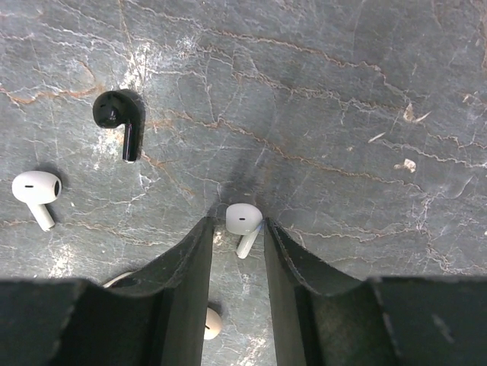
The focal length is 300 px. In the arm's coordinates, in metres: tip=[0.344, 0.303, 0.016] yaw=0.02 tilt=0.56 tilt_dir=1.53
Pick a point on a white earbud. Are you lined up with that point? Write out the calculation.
White earbud: pixel (243, 219)
Where the gripper would land: (238, 225)
Gap right in the image: about 0.002 m
Gap up in the image: about 0.004 m
Image right, in the arm's axes = (cos(yaw), sin(yaw)) = (cos(0.02), sin(0.02)) = (1.000, 0.020)
Image up, in the arm's axes = (-sin(yaw), cos(yaw)) = (-0.020, 1.000)
Move = gap right * image right + gap up * image up = 0.002 * (1.000, 0.020) + 0.004 * (-0.020, 1.000) = (0.002, 0.004) m
Target = tip + move = (0.344, 0.303) + (0.002, 0.004) = (0.346, 0.307) m
Distance to move = sqrt(0.002^2 + 0.004^2) = 0.004 m
Lined up (within 0.02 m)? 0.004 < 0.02, so yes
